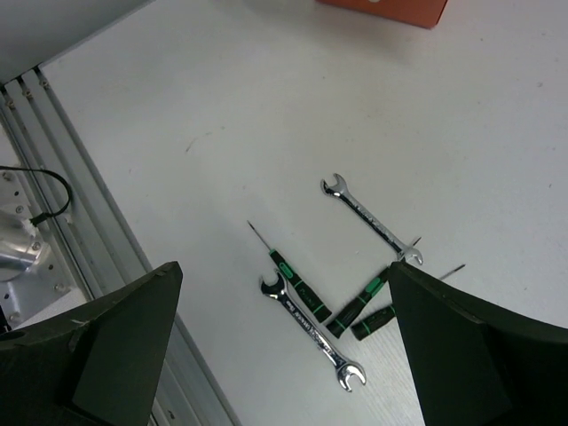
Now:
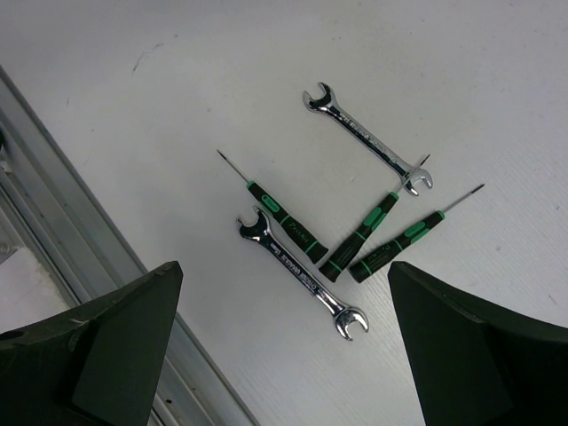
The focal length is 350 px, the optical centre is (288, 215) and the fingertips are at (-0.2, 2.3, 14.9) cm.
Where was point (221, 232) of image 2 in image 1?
[244, 289]
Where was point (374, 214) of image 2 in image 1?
[374, 283]
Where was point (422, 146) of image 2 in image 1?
[415, 230]
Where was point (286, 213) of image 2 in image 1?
[299, 278]
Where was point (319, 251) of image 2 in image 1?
[324, 313]
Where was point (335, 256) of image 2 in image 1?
[340, 316]
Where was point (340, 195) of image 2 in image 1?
[346, 266]
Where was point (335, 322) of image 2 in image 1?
[337, 374]
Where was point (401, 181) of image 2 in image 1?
[397, 257]
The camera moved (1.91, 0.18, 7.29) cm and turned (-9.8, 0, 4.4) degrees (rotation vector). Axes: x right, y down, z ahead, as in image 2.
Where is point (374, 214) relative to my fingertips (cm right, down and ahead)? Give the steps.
Same point in image 1: (374, 283)
Lens distortion: small
Corrected for the turn = (374, 283) rotated by (9.8, 0, -4.4) degrees = (375, 216)
Disparity in y = 216 - 214 = 2 px, too small to triangulate
Depth by eye ≈ 31.6 cm
Right of the camera = (x - centre x) * depth / focal length = (374 - 288) * 31.6 / 350 = 7.8 cm
Down from the camera = (y - centre y) * depth / focal length = (214 - 215) * 31.6 / 350 = -0.1 cm
From the fingertips = (right, down, depth) - fingertips = (7.8, -0.1, 31.6) - (-0.2, 2.3, 14.9) = (8.0, -2.4, 16.7) cm
Is that point where the fingertips would close? no
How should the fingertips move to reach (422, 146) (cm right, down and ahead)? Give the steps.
Same point in image 1: (415, 230)
Lens distortion: small
Corrected for the turn = (415, 230) rotated by (9.8, 0, -4.4) degrees = (415, 160)
Disparity in y = 160 - 146 = 14 px
Pixels from centre = 160 - 215 = -55 px
Depth = (focal length * move down - pixels from centre * move ahead) / disparity = (350 * 0.18 - (-55) * 7.29) / 14 = (63 - (-400.95)) / 14 = 463.95 / 14 = 33.1 cm
Right of the camera = (x - centre x) * depth / focal length = (422 - 288) * 33.1 / 350 = 12.7 cm
Down from the camera = (y - centre y) * depth / focal length = (146 - 215) * 33.1 / 350 = -6.5 cm
From the fingertips = (right, down, depth) - fingertips = (12.7, -6.5, 33.1) - (-0.2, 2.3, 14.9) = (12.9, -8.8, 18.2) cm
Is that point where the fingertips would close? no
